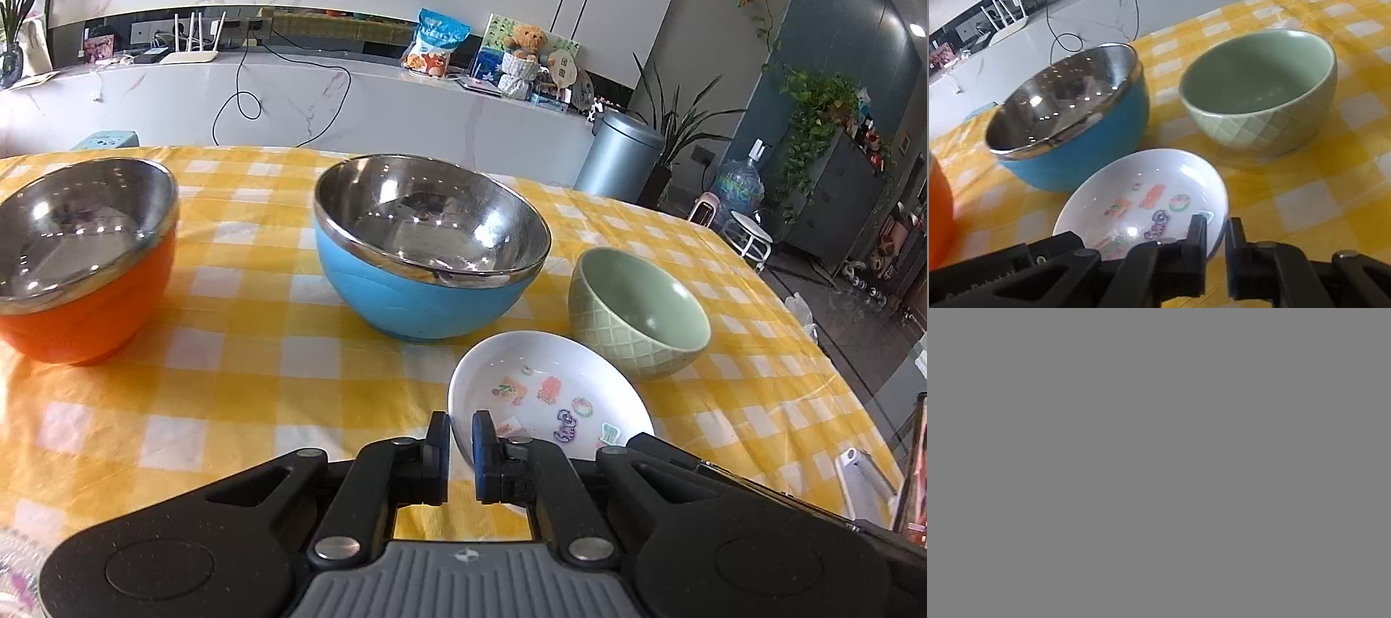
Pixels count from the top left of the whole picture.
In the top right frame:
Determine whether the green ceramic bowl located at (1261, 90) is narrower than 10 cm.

Yep

